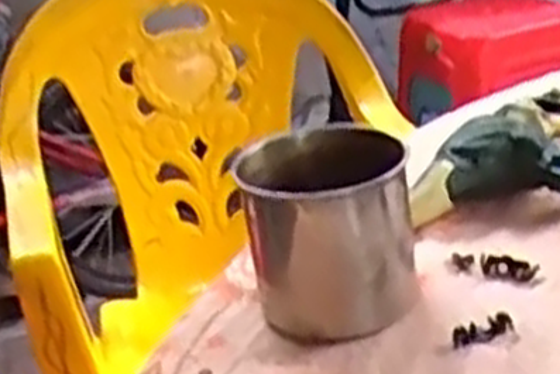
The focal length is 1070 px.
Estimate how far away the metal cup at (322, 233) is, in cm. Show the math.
Edge pixels: (323, 124), (323, 343)
True span: about 12.2 cm
Span in the image = 343 - 124 = 219 px
Depth = focal length * true span / span in the image = 1070 * 12.2 / 219 = 59.6 cm
